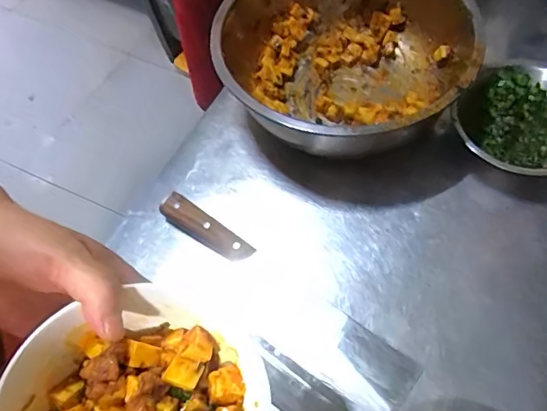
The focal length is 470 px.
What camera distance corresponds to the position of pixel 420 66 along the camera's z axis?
25.07 inches

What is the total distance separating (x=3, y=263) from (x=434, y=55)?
0.542 meters

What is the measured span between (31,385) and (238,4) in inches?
20.62

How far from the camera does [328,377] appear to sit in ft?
1.460

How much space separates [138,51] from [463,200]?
62.49 inches

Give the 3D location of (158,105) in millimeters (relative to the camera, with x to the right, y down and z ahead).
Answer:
(-422, -368, 1854)

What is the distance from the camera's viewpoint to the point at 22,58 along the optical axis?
2028mm

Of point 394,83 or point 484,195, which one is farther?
point 394,83

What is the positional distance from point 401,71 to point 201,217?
34.1 cm

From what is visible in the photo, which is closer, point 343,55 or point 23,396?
point 23,396

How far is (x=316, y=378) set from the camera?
1.464ft

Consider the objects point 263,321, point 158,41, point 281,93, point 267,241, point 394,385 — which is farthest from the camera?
point 158,41

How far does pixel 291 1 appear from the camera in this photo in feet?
2.141

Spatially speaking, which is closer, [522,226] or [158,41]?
[522,226]

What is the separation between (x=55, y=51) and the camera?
199.8cm

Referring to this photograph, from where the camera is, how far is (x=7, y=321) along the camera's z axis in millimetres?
296

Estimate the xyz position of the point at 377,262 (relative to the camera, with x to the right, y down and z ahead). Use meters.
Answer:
(0.115, 0.063, 0.504)

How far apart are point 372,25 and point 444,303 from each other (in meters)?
0.401

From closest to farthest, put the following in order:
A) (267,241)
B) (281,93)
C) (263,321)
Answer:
(263,321)
(267,241)
(281,93)

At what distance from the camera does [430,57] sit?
2.043ft

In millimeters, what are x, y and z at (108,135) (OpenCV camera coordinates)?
(-650, -271, 1976)

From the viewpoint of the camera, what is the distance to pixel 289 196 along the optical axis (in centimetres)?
56.5

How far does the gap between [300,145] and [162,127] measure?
1412mm
